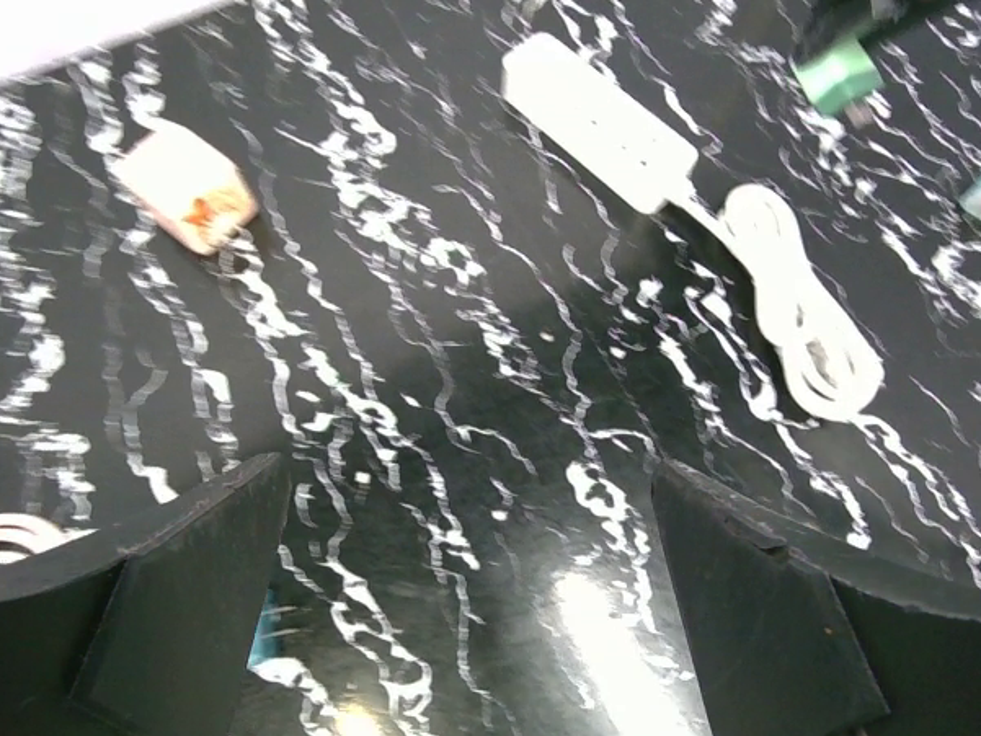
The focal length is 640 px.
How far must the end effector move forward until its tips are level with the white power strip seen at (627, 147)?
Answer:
Close to 350 mm.
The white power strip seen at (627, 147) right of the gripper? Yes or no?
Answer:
yes
